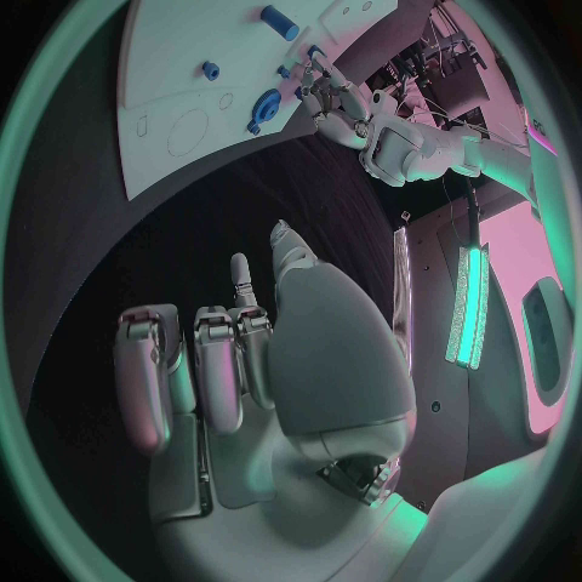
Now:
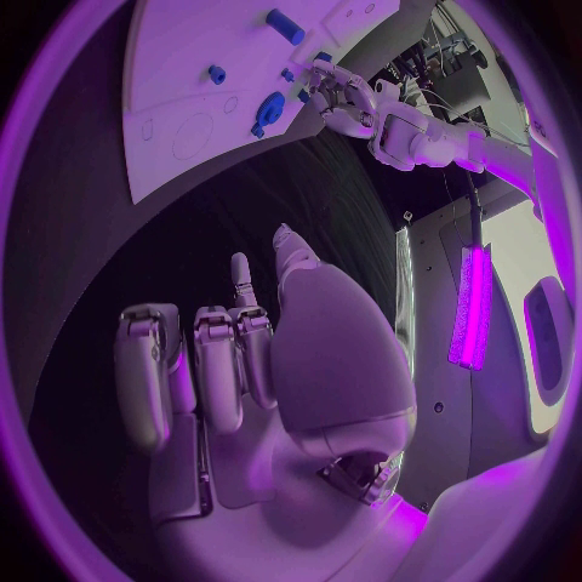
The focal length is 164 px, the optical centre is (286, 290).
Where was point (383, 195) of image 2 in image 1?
[381, 195]
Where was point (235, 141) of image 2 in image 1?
[231, 138]
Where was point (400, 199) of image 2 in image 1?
[399, 200]
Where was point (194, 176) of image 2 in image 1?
[190, 173]
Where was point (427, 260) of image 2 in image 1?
[425, 259]
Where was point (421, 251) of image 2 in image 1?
[418, 251]
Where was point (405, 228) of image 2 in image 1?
[403, 228]
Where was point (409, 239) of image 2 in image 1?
[406, 238]
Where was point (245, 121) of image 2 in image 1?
[241, 118]
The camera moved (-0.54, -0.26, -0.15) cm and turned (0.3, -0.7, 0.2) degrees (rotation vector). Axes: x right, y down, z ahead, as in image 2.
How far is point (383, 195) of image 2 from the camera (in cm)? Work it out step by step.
Match in image 1: (381, 195)
Lens distortion: too large to triangulate
Estimated depth: about 226.5 cm
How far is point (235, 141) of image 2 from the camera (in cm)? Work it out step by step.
Match in image 1: (231, 138)
Lens distortion: too large to triangulate
Estimated depth: about 24.1 cm
